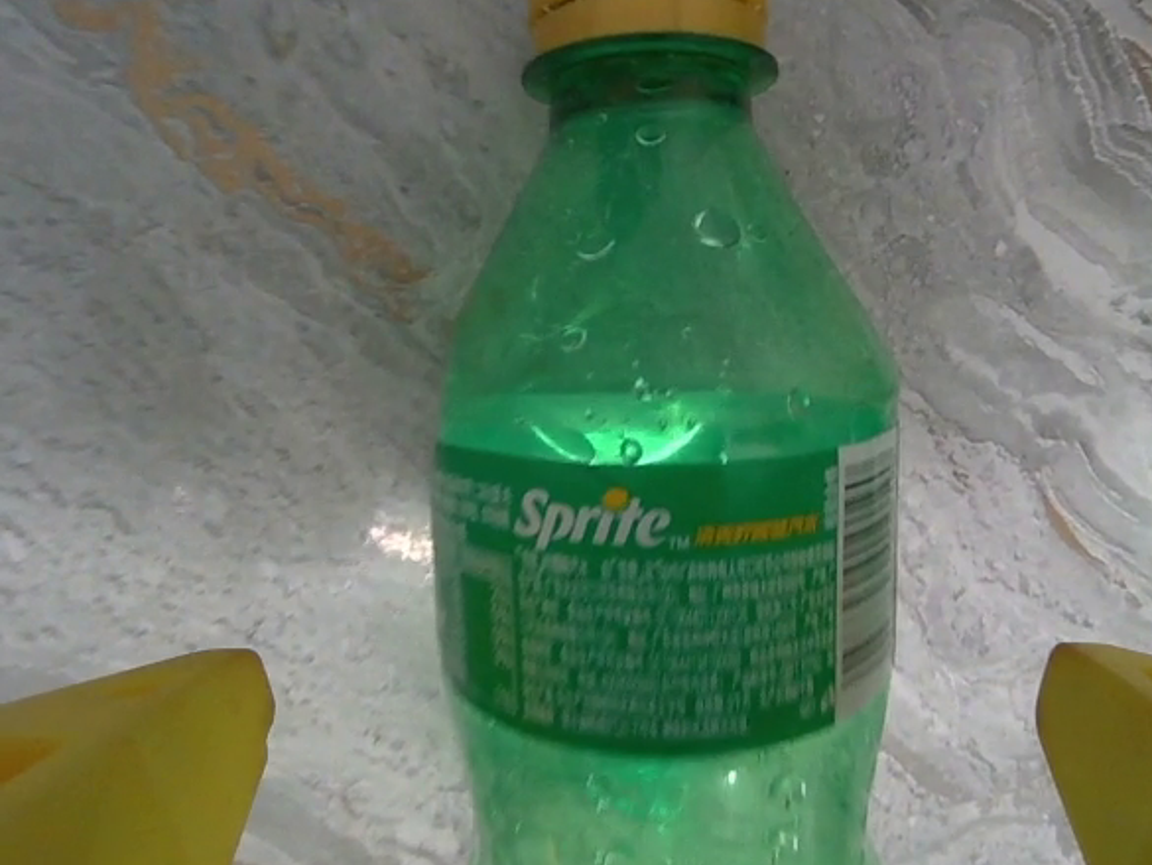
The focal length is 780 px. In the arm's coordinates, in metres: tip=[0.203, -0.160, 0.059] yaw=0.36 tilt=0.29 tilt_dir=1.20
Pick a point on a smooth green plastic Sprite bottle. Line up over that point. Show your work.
Smooth green plastic Sprite bottle: at (670, 519)
Going straight down, the gripper lands at: (650, 692)
Error right in the image ≈ -0.001 m
Error up in the image ≈ 0.027 m
Image right, in the arm's axes = (cos(yaw), sin(yaw)) = (cos(0.36), sin(0.36)) = (0.936, 0.352)
Image up, in the arm's axes = (-sin(yaw), cos(yaw)) = (-0.352, 0.936)
Move = error right × image right + error up × image up = -0.001 × (0.936, 0.352) + 0.027 × (-0.352, 0.936) = (-0.010, 0.025) m
Goal = tip + move = (0.203, -0.160) + (-0.010, 0.025) = (0.193, -0.135) m
Distance to move = √((-0.010)² + 0.025²) = 0.027 m
Lined up to begin with (within 0.02 m)? 0.027 ≥ 0.02, so no
